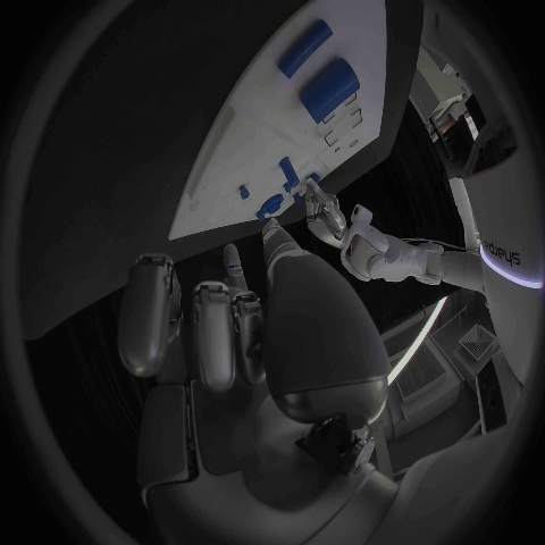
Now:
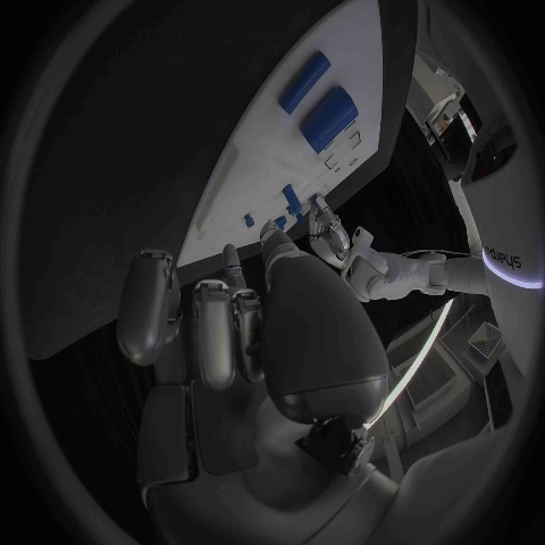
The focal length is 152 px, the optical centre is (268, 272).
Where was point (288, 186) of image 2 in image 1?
[286, 159]
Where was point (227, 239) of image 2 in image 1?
[222, 214]
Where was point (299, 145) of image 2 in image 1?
[298, 116]
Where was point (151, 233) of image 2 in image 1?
[142, 200]
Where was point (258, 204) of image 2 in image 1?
[254, 176]
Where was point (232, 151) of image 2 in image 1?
[228, 113]
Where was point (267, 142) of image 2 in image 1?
[265, 108]
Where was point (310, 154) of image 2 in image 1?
[309, 128]
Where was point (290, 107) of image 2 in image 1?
[289, 71]
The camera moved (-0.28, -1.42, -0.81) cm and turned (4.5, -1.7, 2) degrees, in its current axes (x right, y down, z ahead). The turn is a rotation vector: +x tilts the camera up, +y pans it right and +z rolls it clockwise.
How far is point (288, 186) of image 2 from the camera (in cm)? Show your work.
In image 1: (286, 159)
Lens distortion: too large to triangulate
Depth by eye ≈ 22.0 cm
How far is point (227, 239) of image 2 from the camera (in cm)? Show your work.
In image 1: (222, 214)
Lens distortion: too large to triangulate
Depth by eye ≈ 29.8 cm
